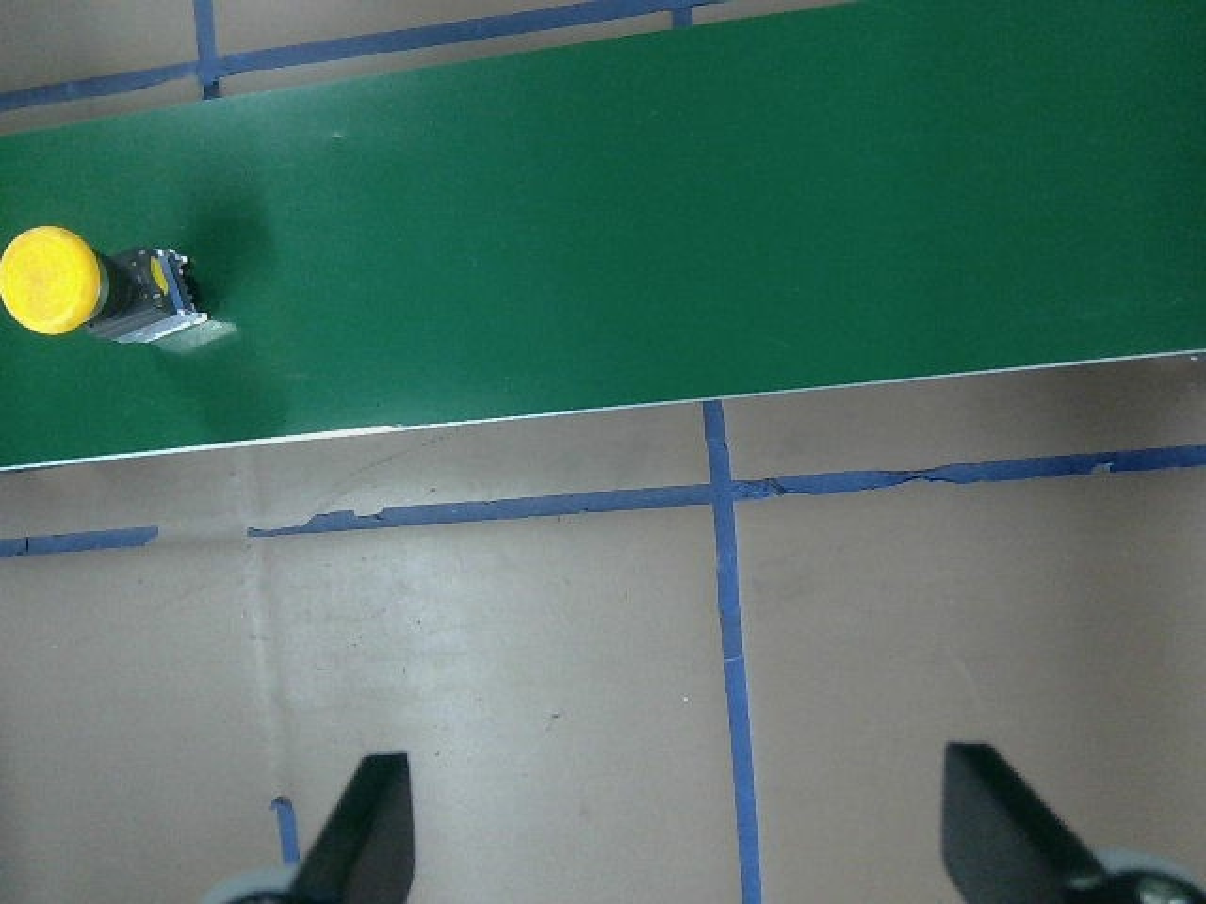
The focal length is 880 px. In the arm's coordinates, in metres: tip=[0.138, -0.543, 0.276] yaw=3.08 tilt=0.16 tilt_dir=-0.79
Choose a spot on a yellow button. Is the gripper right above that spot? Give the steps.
Yellow button: pixel (51, 277)
Where the gripper would land: (700, 562)
Gap right in the picture ≈ -0.225 m
Gap up in the picture ≈ 0.124 m
Picture right, in the arm's axes = (cos(yaw), sin(yaw)) = (cos(3.08), sin(3.08)) = (-0.998, 0.062)
Picture up, in the arm's axes = (-sin(yaw), cos(yaw)) = (-0.062, -0.998)
Move = gap right × picture right + gap up × picture up = -0.225 × (-0.998, 0.062) + 0.124 × (-0.062, -0.998) = (0.217, -0.138) m
Goal = tip + move = (0.138, -0.543) + (0.217, -0.138) = (0.355, -0.681) m
Distance to move = √(0.217² + (-0.138)²) = 0.257 m
Lined up (within 0.02 m)? 0.257 ≥ 0.02, so no
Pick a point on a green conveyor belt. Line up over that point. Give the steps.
Green conveyor belt: pixel (860, 193)
Where the gripper would land: (700, 562)
Gap right in the picture ≈ 0.068 m
Gap up in the picture ≈ 0.159 m
Picture right, in the arm's axes = (cos(yaw), sin(yaw)) = (cos(3.08), sin(3.08)) = (-0.998, 0.062)
Picture up, in the arm's axes = (-sin(yaw), cos(yaw)) = (-0.062, -0.998)
Move = gap right × picture right + gap up × picture up = 0.068 × (-0.998, 0.062) + 0.159 × (-0.062, -0.998) = (-0.078, -0.154) m
Goal = tip + move = (0.138, -0.543) + (-0.078, -0.154) = (0.060, -0.697) m
Distance to move = √((-0.078)² + (-0.154)²) = 0.173 m
Already lined up (within 0.02 m)? 0.173 ≥ 0.02, so no
